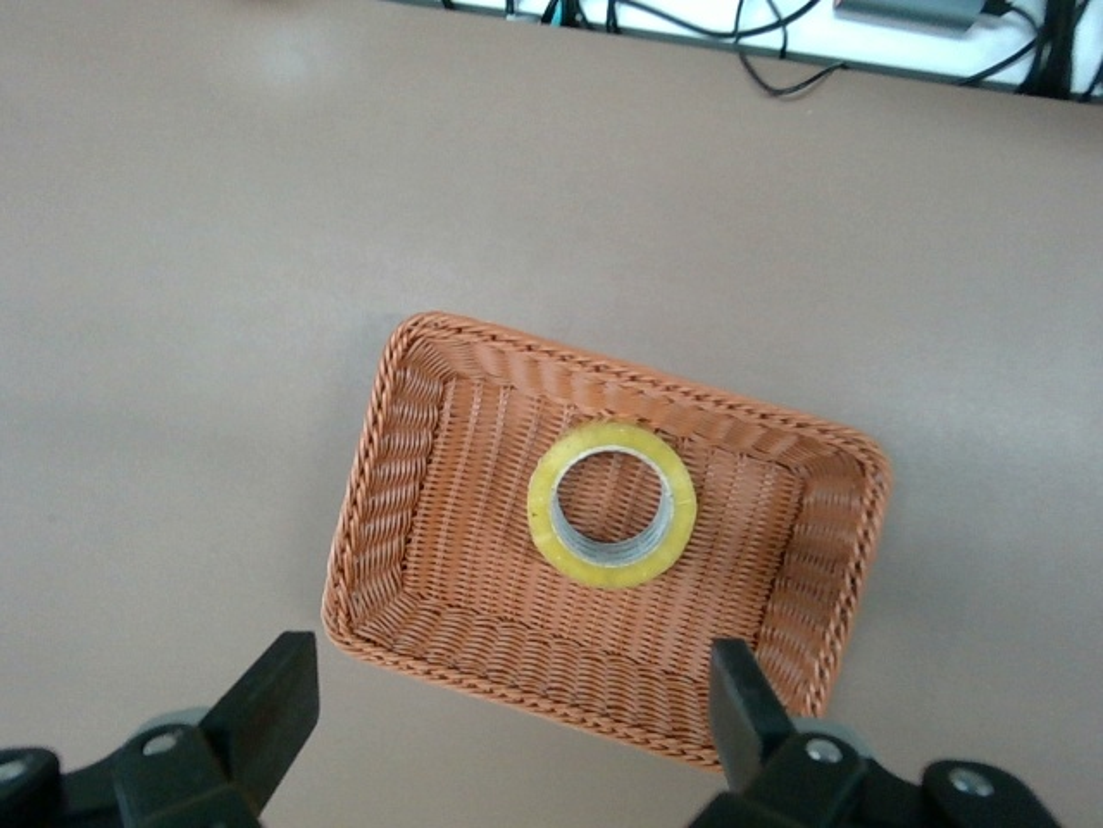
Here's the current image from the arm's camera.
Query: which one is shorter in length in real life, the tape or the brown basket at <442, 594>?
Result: tape
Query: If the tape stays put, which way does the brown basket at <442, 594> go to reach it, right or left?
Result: right
